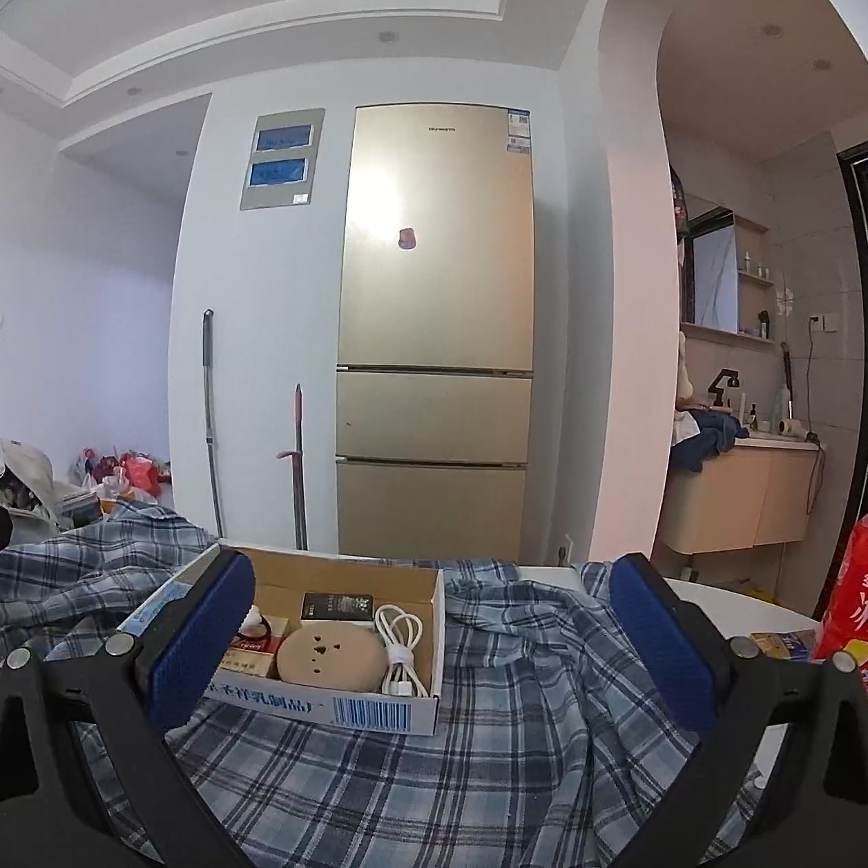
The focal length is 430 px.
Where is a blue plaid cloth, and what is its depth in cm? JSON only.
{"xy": [554, 748], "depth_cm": 21.3}
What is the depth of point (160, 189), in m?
2.53
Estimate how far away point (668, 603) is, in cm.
7.8
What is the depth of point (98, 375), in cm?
238.1
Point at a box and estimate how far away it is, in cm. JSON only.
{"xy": [286, 576], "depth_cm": 40.2}
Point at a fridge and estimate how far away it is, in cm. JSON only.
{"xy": [436, 320], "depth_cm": 108.4}
